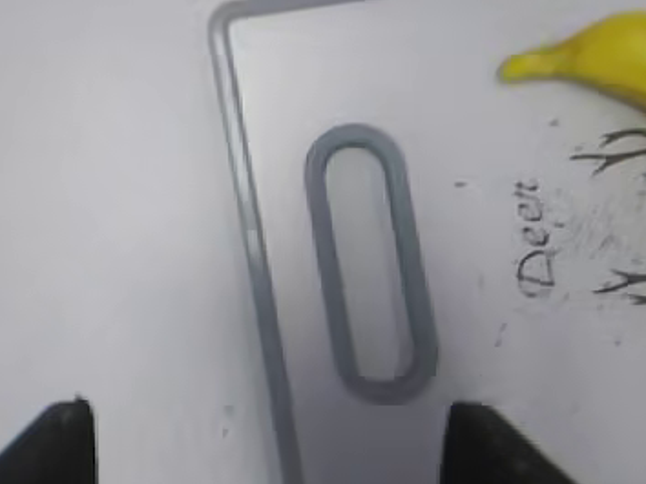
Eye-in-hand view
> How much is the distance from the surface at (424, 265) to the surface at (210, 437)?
10.9 cm
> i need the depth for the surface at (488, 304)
35.7 cm
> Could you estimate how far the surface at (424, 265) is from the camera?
35.5 cm
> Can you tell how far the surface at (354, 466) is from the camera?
35.6 cm
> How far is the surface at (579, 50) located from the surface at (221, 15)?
13.5 cm
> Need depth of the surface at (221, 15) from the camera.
34.7 cm
